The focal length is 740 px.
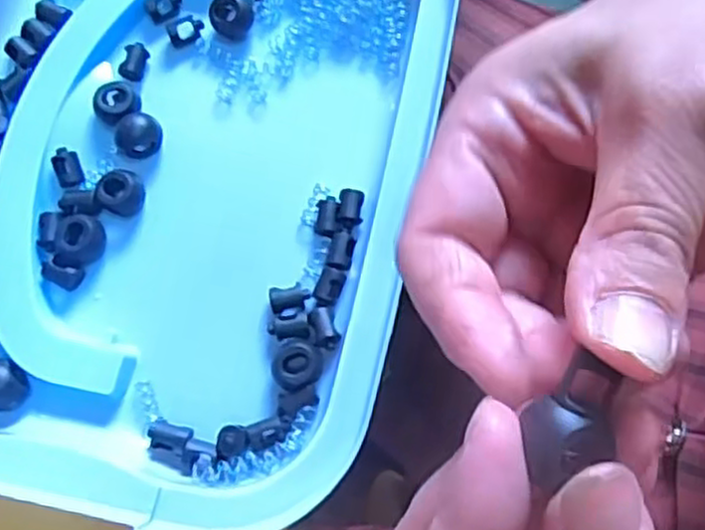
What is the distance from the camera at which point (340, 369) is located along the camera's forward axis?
10.37 inches

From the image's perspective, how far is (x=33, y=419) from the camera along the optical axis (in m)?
0.277

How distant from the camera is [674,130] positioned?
0.136m

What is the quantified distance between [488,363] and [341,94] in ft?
0.599

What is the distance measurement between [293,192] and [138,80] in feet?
0.275

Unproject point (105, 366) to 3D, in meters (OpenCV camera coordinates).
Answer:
(-0.088, 0.036, 0.272)

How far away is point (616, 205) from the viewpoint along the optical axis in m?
0.141

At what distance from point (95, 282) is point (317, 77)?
120 mm

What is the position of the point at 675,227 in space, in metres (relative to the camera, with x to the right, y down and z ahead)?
(0.060, -0.007, 0.136)

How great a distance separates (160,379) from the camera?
279mm

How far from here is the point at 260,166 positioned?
0.296 m

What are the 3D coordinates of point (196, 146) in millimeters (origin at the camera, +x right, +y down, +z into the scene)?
(-63, -48, 301)

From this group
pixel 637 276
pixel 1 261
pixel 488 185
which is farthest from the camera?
pixel 1 261

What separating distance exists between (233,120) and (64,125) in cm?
6.8

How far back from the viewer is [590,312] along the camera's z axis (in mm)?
134

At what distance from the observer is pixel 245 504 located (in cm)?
24.8

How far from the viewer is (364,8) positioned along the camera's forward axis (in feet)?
0.996

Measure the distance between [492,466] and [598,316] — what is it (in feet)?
0.107

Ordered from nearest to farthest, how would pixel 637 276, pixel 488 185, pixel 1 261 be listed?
pixel 637 276 < pixel 488 185 < pixel 1 261

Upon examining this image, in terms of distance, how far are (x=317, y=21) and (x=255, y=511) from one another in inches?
7.54

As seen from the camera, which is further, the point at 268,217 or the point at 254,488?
the point at 268,217

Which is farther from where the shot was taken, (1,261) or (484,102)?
(1,261)
